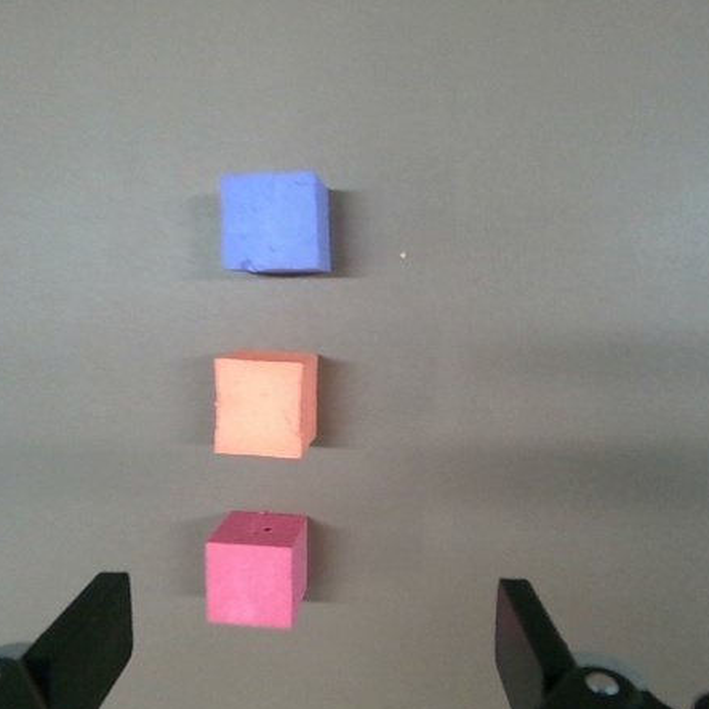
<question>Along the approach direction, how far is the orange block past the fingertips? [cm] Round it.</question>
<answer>approximately 24 centimetres</answer>
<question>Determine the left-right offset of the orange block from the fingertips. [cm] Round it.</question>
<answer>left: 5 centimetres</answer>
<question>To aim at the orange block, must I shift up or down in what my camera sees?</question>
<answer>up</answer>
